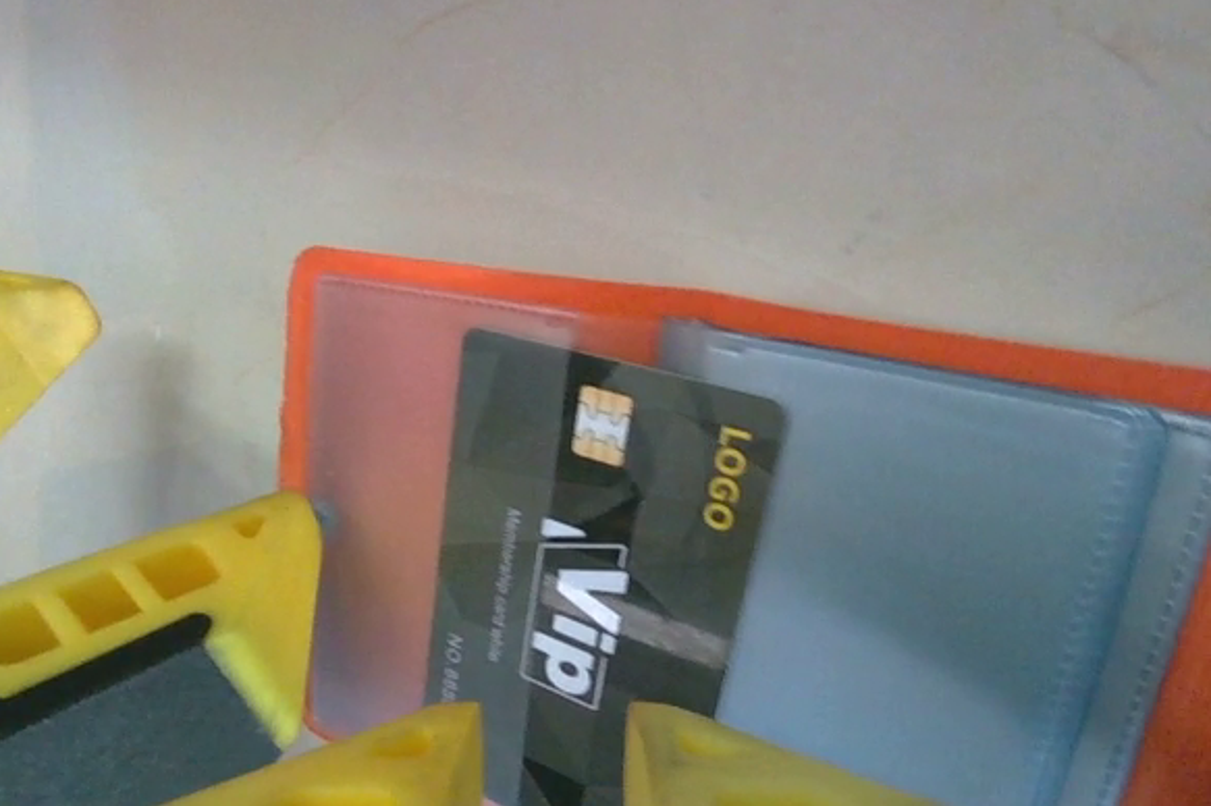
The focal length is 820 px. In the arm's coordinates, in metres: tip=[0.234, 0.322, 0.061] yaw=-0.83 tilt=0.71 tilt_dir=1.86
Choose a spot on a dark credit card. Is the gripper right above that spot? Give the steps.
Dark credit card: pixel (609, 553)
Going straight down, the gripper lands at: (719, 629)
Offset right in the image ≈ -0.019 m
Offset up in the image ≈ 0.008 m
Image right, in the arm's axes = (cos(yaw), sin(yaw)) = (cos(-0.83), sin(-0.83)) = (0.675, -0.738)
Image up, in the arm's axes = (-sin(yaw), cos(yaw)) = (0.738, 0.675)
Move = offset right × image right + offset up × image up = -0.019 × (0.675, -0.738) + 0.008 × (0.738, 0.675) = (-0.007, 0.019) m
New position = tip + move = (0.234, 0.322) + (-0.007, 0.019) = (0.227, 0.341) m
Distance to move = √((-0.007)² + 0.019²) = 0.02025 m
Lined up (within 0.02 m)? 0.02025 ≥ 0.02, so no
